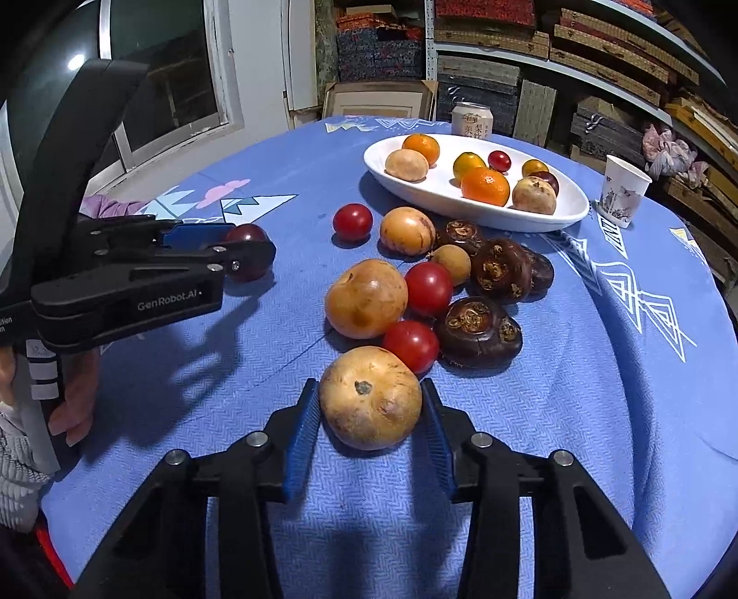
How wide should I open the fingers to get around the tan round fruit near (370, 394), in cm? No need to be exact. 4 cm wide.
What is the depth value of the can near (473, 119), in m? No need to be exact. About 0.33 m.
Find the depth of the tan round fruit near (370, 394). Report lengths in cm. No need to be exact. 10 cm, roughly.
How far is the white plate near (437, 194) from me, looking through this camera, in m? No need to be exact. It's about 0.20 m away.
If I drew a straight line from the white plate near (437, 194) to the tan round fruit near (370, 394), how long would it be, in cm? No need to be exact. That's roughly 16 cm.
